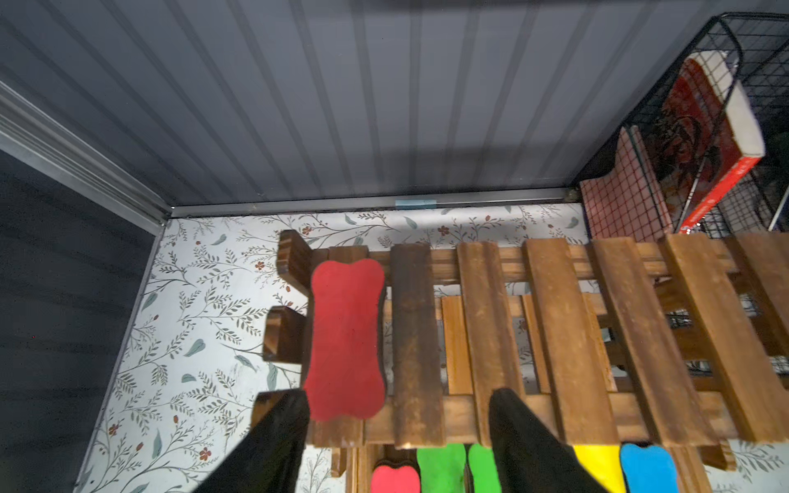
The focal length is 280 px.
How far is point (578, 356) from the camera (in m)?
0.144
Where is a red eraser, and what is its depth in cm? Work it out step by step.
Position in the image: (343, 385)
Edge pixels: (312, 340), (378, 339)
Apparent span = √((378 − 312)² + (340 − 339)²) = 66 px
Physical span ≈ 3.3 cm
Distance = focal length × physical span ÷ apparent span = 280 × 3.3 ÷ 66 = 14.0 cm
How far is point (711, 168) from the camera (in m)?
0.274
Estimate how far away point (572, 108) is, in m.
0.362
